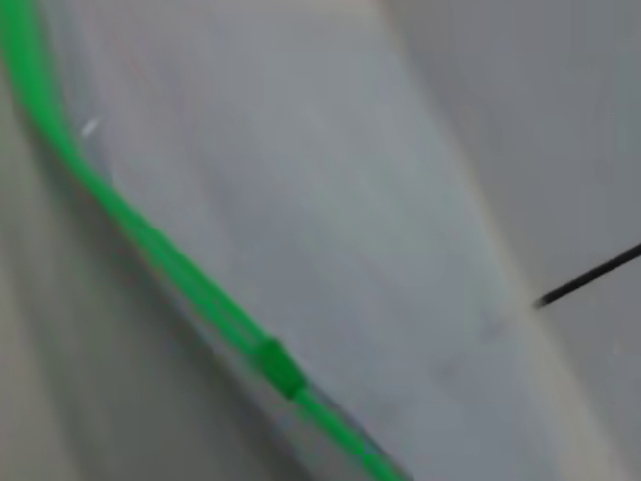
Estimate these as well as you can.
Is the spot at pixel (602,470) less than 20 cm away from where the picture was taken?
No.
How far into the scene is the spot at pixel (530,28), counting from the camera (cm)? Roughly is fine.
42
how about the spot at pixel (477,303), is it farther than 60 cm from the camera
No.
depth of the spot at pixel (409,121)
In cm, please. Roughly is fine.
42
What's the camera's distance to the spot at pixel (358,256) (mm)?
344
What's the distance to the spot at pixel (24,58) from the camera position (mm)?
275
